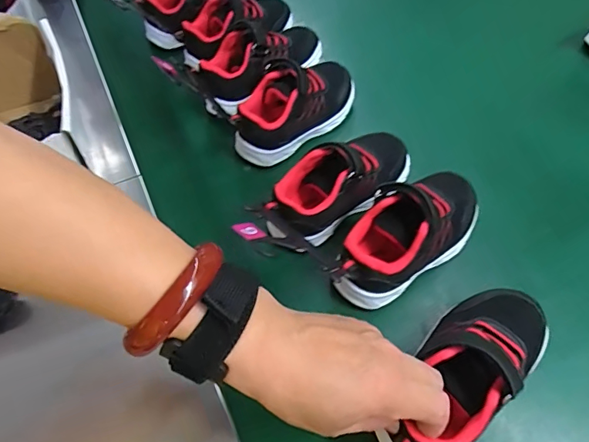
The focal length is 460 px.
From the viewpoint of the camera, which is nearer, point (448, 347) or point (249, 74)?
point (448, 347)

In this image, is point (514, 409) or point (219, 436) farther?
point (219, 436)

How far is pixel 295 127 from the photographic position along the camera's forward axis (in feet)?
1.510

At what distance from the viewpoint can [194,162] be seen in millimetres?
520

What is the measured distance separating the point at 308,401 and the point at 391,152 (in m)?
0.265

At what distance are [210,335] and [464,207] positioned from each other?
0.264m

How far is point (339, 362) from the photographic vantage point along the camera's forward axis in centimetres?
24.3

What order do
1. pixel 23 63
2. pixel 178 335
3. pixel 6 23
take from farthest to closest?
pixel 23 63, pixel 6 23, pixel 178 335

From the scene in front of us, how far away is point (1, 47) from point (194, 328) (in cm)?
41.2

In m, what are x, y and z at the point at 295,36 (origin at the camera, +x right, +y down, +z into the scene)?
(0.001, -0.212, 0.529)

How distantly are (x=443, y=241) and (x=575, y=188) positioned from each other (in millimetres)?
183

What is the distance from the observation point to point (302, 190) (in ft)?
1.415

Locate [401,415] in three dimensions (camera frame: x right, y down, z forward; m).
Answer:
(0.057, 0.104, 0.246)

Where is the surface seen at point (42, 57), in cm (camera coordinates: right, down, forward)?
(-26.4, -17.2, 48.2)

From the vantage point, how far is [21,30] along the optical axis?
1.467 ft

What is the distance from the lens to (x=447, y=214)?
1.246ft

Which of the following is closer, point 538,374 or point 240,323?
point 240,323

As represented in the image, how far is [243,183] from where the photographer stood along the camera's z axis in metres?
0.487

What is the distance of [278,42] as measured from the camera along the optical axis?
49.2cm

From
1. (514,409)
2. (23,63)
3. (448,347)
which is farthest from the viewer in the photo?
(23,63)

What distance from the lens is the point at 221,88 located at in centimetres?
49.4

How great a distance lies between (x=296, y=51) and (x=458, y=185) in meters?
0.233

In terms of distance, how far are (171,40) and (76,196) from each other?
1.399 ft
